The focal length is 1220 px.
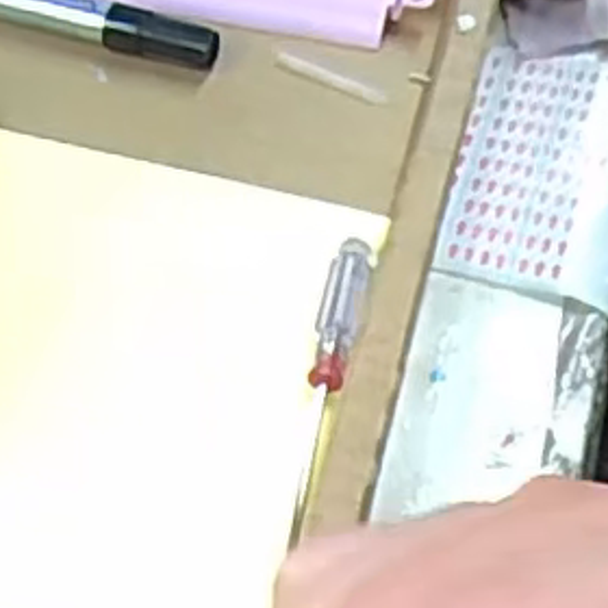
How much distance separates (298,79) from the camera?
42.3 cm

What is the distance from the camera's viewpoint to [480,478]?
13.35 inches

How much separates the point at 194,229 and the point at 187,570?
11.1 cm

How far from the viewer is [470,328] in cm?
36.9

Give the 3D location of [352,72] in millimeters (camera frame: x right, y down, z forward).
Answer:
(17, -81, 429)

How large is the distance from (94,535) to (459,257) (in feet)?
0.475

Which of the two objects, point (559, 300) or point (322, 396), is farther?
point (559, 300)

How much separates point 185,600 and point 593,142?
0.694ft

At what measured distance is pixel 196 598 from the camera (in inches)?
12.17

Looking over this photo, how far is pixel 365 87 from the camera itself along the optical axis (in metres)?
0.426

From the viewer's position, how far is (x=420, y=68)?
1.429ft

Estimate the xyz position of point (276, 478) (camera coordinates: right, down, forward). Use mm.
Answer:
(-8, 48, 332)

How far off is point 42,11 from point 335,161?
11.8cm

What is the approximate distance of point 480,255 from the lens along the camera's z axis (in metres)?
0.388

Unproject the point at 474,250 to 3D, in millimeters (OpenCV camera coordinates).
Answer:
(53, -17, 388)

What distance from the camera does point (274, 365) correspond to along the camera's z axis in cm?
35.0

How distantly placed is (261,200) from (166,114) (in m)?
0.056

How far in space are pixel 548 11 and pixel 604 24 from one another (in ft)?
0.067

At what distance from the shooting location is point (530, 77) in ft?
1.437
